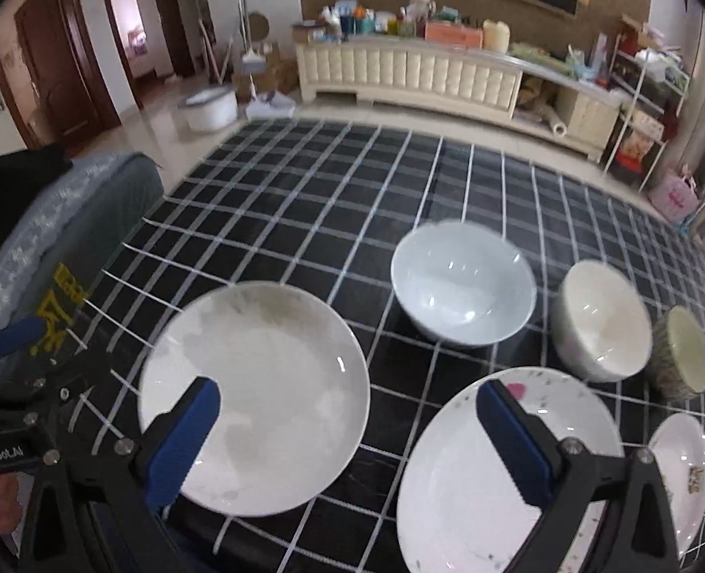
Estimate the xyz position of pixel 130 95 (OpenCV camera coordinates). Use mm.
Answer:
(-1924, -1682, 1745)

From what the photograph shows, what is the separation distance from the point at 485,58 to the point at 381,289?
1370 millimetres

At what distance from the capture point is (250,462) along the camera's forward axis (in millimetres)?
174

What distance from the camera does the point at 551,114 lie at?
1.143 meters

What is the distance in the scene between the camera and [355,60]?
1182mm

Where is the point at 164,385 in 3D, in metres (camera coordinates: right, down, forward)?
(-0.141, 0.074, 0.191)

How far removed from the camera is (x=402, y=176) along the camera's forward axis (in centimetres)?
35.5

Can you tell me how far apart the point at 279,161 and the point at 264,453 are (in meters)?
0.353

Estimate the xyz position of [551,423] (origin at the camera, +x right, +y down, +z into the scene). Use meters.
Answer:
(0.150, 0.103, 0.178)

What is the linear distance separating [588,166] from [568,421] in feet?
5.239

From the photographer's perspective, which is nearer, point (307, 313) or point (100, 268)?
point (307, 313)

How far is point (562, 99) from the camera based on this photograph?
110.3 centimetres

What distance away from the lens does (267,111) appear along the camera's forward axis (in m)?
1.304

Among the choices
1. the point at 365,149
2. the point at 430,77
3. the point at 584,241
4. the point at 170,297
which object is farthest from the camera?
the point at 430,77

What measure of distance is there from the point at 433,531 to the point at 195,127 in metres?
1.726

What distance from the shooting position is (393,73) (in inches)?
47.05

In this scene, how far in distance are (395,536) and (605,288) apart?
0.266 m

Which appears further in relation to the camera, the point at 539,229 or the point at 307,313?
the point at 539,229

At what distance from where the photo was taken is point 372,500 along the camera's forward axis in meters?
0.167

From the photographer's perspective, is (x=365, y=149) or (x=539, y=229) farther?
(x=365, y=149)

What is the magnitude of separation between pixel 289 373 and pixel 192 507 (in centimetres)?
13.3

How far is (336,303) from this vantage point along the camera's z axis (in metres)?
0.256

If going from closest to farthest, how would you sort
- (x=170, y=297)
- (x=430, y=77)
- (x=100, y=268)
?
(x=170, y=297) < (x=100, y=268) < (x=430, y=77)
